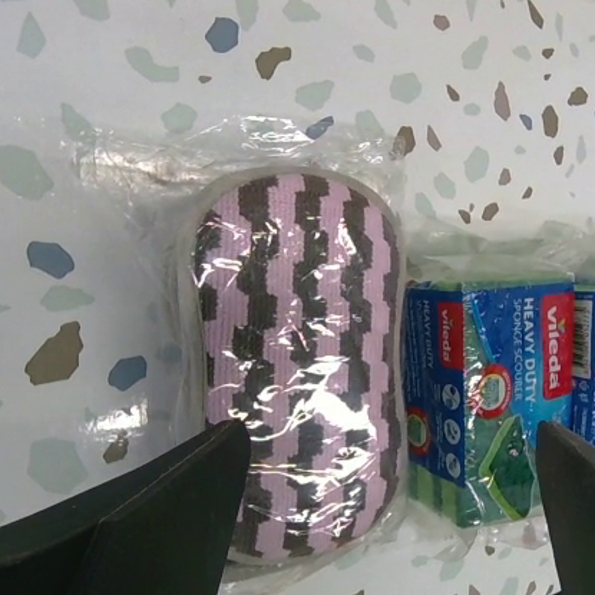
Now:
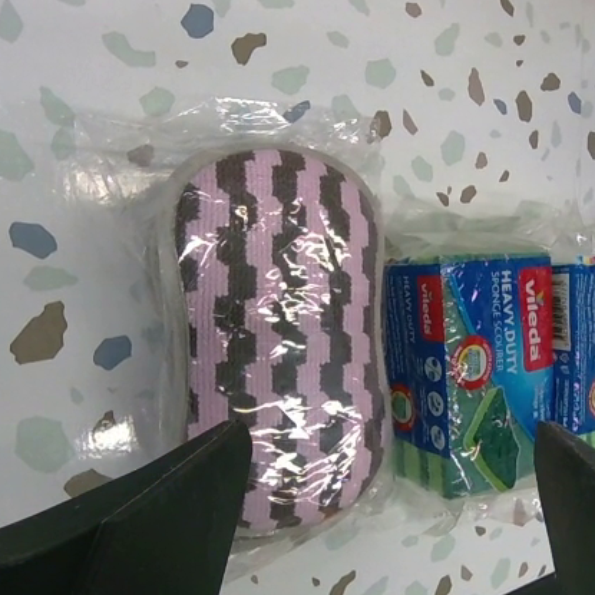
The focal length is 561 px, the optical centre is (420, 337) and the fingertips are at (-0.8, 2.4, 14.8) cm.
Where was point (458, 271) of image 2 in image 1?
[480, 299]
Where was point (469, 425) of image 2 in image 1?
[485, 454]
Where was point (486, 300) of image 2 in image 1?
[507, 328]
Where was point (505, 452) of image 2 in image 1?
[520, 481]
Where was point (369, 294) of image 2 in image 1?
[389, 321]
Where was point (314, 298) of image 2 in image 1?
[334, 327]
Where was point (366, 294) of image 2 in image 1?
[386, 322]
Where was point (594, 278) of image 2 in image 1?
out of view
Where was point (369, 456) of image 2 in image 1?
[384, 486]
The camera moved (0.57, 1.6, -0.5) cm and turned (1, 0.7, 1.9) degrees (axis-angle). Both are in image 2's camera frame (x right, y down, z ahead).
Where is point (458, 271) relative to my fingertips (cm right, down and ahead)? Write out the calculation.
Same point in image 1: (480, 299)
Lens distortion: small
Corrected for the turn = (480, 299) rotated by (-1, -0.7, -1.9) degrees = (472, 307)
Parallax in y = 307 - 271 = 36 px
Pixels from centre = 307 - 337 = -30 px
Depth = (focal length * move down - pixels from centre * move ahead) / parallax = (561 * 1.6 - (-30) * (-0.5)) / 36 = (897.6 - 15) / 36 = 882.6 / 36 = 24.5 cm
Right of the camera = (x - centre x) * depth / focal length = (458 - 420) * 24.5 / 561 = 1.7 cm
Down from the camera = (y - centre y) * depth / focal length = (271 - 337) * 24.5 / 561 = -2.9 cm
From the fingertips = (right, down, depth) - fingertips = (1.7, -2.9, 24.5) - (-0.8, 2.4, 14.8) = (2.5, -5.3, 9.7) cm
Between the fingers? no
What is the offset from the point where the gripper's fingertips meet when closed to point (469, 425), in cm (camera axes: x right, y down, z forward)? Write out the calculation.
Same point in image 1: (485, 454)
Lens distortion: small
Corrected for the turn = (485, 454) rotated by (-1, -0.7, -1.9) degrees = (482, 462)
Parallax in y = 462 - 425 = 37 px
Pixels from centre = 462 - 337 = 125 px
Depth = (focal length * move down - pixels from centre * move ahead) / parallax = (561 * 1.6 - 125 * (-0.5)) / 37 = (897.6 - (-62.5)) / 37 = 960.1 / 37 = 25.9 cm
Right of the camera = (x - centre x) * depth / focal length = (469 - 420) * 25.9 / 561 = 2.3 cm
Down from the camera = (y - centre y) * depth / focal length = (425 - 337) * 25.9 / 561 = 4.1 cm
From the fingertips = (right, down, depth) - fingertips = (2.3, 4.1, 25.9) - (-0.8, 2.4, 14.8) = (3.1, 1.7, 11.1) cm
Between the fingers? no
